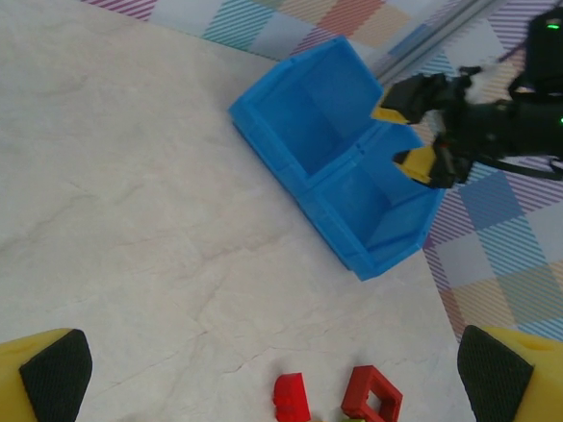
[request] What is the distance between the camera and the red brick located at x=291, y=396 (metres)?
[reply] 0.397 metres.
[request] What is the distance between the camera and the spot at pixel x=112, y=12 (metres)?
[reply] 0.482 metres.
[request] What is the distance between the camera and the spot at pixel x=29, y=181 (metres)?
[reply] 0.344 metres.
[request] What is the distance between the camera and the spot at pixel x=499, y=125 (metres)?
[reply] 0.366 metres.
[request] What is the distance between the camera and the spot at pixel x=471, y=316 (metres)?
[reply] 0.732 metres.
